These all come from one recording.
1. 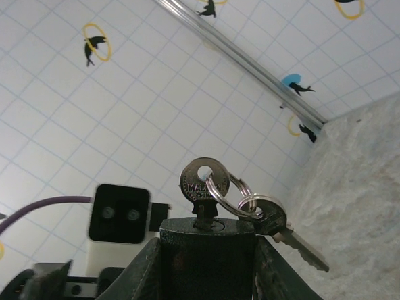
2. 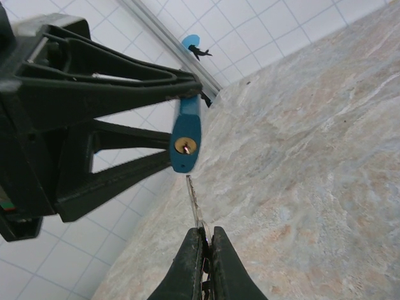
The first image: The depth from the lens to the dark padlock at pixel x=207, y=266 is 3 inches.
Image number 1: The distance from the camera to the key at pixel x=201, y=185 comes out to 4 inches.
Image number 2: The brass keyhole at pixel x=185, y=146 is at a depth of 5 inches.
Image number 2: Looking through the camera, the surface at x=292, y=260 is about 10 inches away.
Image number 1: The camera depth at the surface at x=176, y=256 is 3 inches.
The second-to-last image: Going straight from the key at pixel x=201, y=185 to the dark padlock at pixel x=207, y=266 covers 1 inch.
